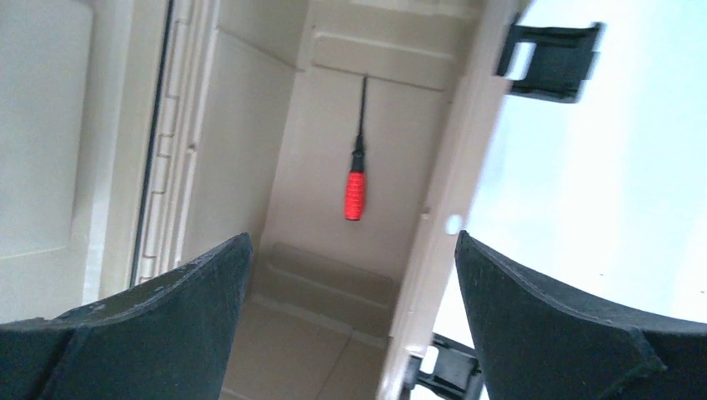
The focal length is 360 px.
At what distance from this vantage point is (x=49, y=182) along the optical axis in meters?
0.249

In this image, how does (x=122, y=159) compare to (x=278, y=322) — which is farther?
(x=278, y=322)

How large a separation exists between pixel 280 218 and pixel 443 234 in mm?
264

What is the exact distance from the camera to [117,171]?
290mm

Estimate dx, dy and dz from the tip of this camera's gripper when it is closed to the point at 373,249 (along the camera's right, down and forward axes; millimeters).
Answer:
(22, 44, 293)

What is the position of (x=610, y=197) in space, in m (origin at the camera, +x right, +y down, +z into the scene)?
(0.268, -0.002, 0.376)

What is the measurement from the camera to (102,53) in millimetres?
260

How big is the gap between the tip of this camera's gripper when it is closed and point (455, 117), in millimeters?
140

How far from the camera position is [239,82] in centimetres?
33.4

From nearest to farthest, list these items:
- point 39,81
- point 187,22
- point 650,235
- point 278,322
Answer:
point 39,81, point 187,22, point 650,235, point 278,322

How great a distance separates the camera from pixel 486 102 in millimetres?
238

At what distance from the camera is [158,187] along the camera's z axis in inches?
11.82

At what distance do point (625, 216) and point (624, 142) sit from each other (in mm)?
77

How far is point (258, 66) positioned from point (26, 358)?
34.8cm

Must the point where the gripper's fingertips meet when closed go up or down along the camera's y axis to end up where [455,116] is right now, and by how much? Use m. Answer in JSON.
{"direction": "up", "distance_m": 0.074}

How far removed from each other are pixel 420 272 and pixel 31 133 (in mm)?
275

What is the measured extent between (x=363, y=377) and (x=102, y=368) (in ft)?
1.200

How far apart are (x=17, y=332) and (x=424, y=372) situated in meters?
0.300

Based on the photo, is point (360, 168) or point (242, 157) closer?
point (242, 157)

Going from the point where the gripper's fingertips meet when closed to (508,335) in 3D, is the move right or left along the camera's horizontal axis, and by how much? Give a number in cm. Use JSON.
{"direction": "right", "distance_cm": 4.3}

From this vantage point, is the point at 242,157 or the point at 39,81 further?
the point at 242,157

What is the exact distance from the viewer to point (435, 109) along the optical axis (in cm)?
40.7

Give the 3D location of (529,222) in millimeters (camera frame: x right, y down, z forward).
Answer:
(193, 24, 398)

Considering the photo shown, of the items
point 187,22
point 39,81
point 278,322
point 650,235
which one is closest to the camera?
point 39,81

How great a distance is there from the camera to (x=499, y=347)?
0.103 m

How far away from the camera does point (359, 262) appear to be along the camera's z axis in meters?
0.448

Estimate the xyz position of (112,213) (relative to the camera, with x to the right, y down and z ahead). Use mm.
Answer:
(-204, 11, 297)
